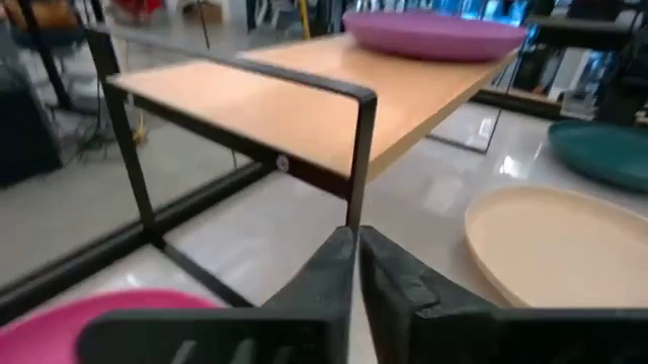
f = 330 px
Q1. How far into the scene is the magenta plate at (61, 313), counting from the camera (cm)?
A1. 22 cm

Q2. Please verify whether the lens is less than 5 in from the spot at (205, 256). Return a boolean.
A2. False

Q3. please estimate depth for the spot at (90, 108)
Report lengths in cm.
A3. 230 cm

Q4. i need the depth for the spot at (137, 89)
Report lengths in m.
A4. 0.22 m

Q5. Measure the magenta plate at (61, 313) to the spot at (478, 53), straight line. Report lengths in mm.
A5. 398 mm

